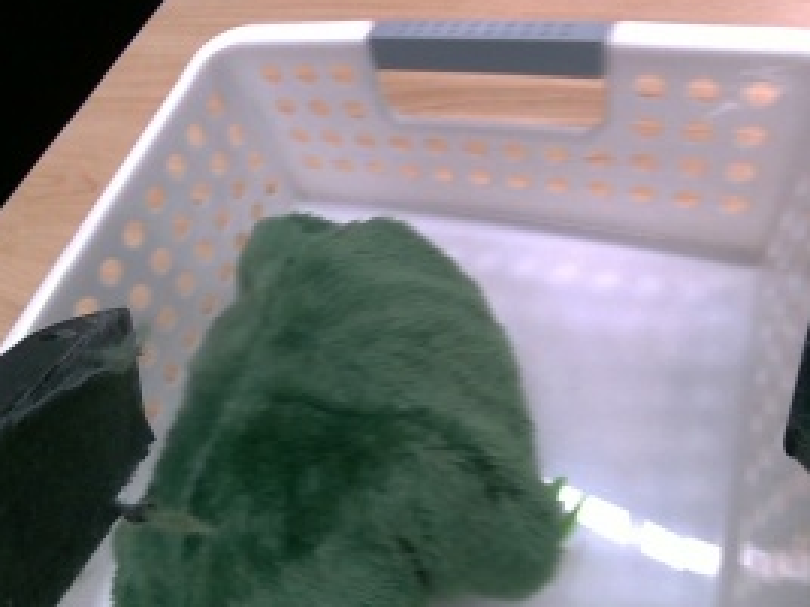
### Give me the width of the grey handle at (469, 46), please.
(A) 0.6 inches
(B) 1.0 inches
A

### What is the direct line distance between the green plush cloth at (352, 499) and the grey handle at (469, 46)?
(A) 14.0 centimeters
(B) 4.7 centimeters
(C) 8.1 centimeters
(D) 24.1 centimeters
A

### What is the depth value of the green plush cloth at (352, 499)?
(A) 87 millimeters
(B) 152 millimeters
B

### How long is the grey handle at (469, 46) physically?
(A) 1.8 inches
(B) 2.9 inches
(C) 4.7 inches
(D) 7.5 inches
B

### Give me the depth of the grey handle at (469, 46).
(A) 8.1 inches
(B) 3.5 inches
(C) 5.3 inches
A

